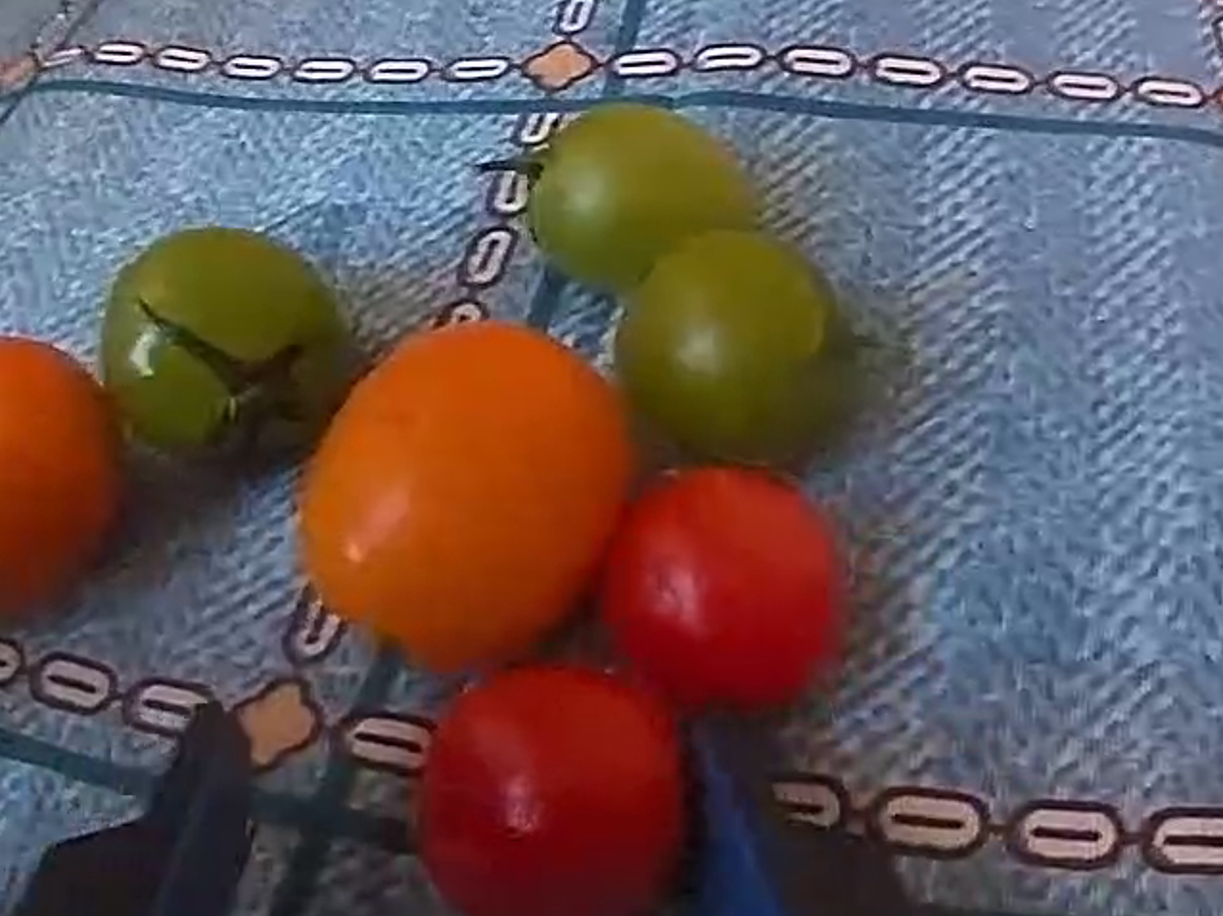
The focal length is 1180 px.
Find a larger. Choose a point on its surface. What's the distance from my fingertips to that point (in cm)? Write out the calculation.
Where the fingertips would meet: at (463, 768), depth ≈ 12.9 cm
Larger: at (468, 491), depth ≈ 12.5 cm
Ahead = object depth - fingertip depth = 12.5 - 12.9 = -0.4 cm
Right of the fingertips ≈ 0.0 cm
Down from the fingertips ≈ -3.1 cm
Distance = sqrt(ahead^2 + right^2 + down^2) = sqrt((-0.4)^2 + 0.0^2 + (-3.1)^2) = 3.1 cm
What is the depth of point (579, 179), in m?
0.159
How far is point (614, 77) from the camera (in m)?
0.201
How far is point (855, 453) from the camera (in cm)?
14.5
